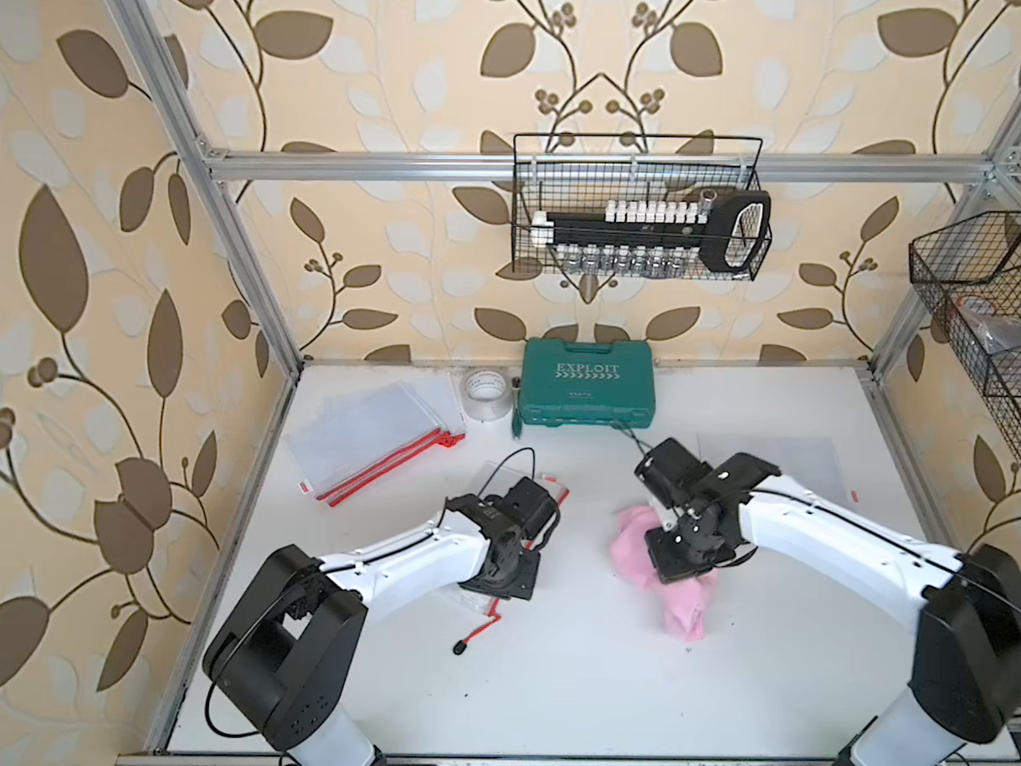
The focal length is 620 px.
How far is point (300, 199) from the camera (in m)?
0.995
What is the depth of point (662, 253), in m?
0.878
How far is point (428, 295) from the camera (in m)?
1.137
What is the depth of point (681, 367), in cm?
123.1
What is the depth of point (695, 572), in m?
0.763
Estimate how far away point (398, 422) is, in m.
1.159
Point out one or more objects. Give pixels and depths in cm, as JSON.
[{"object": "green plastic tool case", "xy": [564, 383], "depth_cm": 113.5}, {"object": "clear tape roll", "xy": [486, 394], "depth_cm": 117.8}, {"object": "black socket holder rail", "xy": [621, 237], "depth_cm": 85.7}, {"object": "stack of mesh document bags", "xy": [339, 454], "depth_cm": 108.7}]
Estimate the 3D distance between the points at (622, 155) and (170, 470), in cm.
80.7
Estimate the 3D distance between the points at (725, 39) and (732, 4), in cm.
4.0
